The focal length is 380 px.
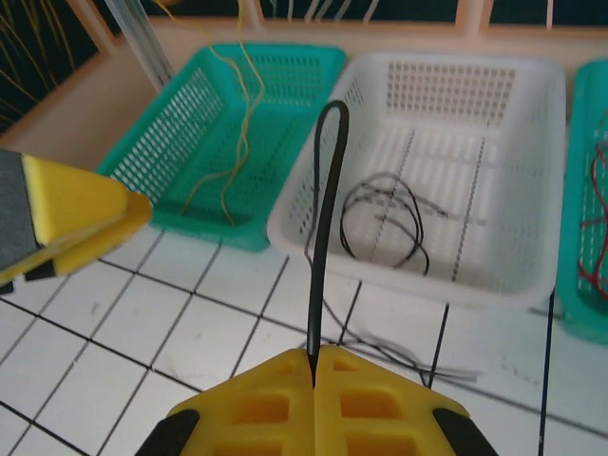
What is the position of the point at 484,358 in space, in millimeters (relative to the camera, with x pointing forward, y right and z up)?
(376, 182, -128)

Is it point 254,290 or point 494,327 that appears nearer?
point 494,327

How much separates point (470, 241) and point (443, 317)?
103 millimetres

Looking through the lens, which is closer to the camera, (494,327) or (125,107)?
(494,327)

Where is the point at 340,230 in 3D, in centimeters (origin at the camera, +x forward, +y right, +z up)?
(47.5, 4.6, 0.2)

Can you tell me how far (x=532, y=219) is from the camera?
14.31 inches

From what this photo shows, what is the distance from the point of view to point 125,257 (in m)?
0.535

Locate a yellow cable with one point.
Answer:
(248,113)

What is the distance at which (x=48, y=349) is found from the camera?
473 mm

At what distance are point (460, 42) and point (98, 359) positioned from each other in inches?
25.38

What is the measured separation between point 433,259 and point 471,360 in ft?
0.388

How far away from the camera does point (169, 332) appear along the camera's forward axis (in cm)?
45.7

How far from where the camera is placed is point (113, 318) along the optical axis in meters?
0.482

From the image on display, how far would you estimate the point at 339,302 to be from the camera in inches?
17.25

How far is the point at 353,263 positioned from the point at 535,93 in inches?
13.22

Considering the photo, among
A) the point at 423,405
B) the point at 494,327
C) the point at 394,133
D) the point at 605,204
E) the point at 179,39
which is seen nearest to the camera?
the point at 423,405

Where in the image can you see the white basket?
(513,285)

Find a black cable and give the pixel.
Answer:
(321, 237)

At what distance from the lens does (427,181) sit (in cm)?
51.0

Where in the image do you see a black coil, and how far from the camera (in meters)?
(385, 214), 0.491 meters

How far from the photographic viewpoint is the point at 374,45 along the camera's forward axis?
23.20 inches
